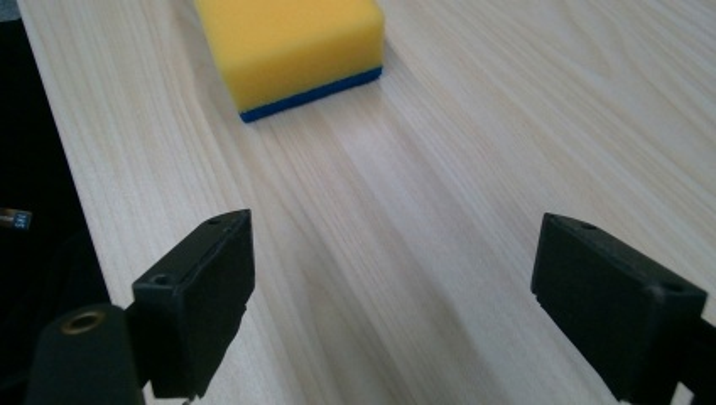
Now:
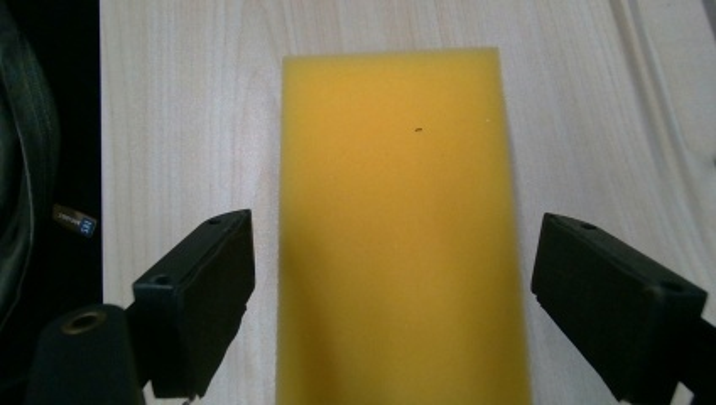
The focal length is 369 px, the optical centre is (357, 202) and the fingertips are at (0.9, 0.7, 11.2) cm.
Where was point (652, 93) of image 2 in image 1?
out of view
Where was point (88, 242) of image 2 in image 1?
[29, 235]
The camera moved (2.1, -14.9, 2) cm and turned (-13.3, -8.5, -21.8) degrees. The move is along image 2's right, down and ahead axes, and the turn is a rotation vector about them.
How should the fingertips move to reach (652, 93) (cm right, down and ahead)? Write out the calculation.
Match in image 1: out of view, so can't triangulate
Depth ≈ 14.4 cm
Right of the camera ≈ 11.7 cm
Down from the camera ≈ -4.3 cm
From the fingertips = (right, down, depth) − fingertips = (11.7, -4.3, 14.4) − (0.9, 0.7, 11.2) = (10.8, -5.0, 3.2) cm
If I closed now, would that point be between the fingertips? no
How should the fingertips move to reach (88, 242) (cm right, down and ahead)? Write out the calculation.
Match in image 1: (29, 235)
Lens distortion: small
Without the rotation = (29, 235) rotated by (13.3, 8.5, 21.8) degrees = (130, 45)
Shift in y = 45 − 242 = -197 px
Pixels from centre = 45 − 202 = -157 px
Depth = (focal length × move down − pixels from centre × move ahead) ÷ shift = (369 × (-14.9) − (-157) × 2) ÷ (-197) = (-5498.1 − (-314)) ÷ (-197) = -5184.1 ÷ (-197) = 26.3 cm
Right of the camera ≈ -19.4 cm
Down from the camera ≈ 2.9 cm
From the fingertips = (right, down, depth) − fingertips = (-19.4, 2.9, 26.3) − (0.9, 0.7, 11.2) = (-20.3, 2.2, 15.1) cm
If I closed now, would that point be between the fingertips? no
